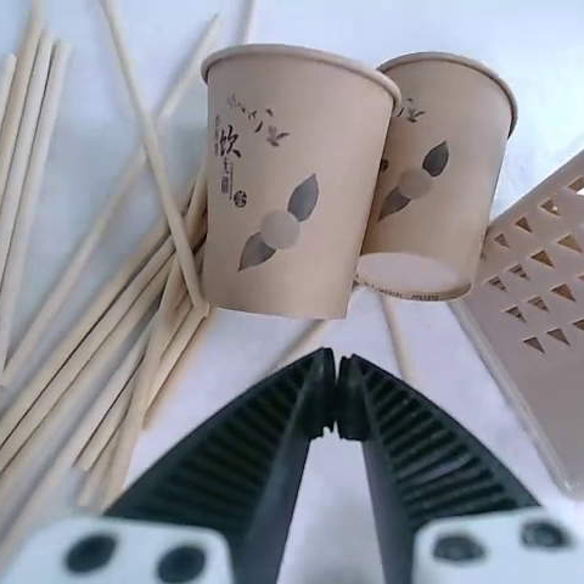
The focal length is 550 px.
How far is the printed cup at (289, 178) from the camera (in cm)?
17.1
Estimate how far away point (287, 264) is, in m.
0.178
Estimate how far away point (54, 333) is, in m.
0.201
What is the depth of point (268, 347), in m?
0.230
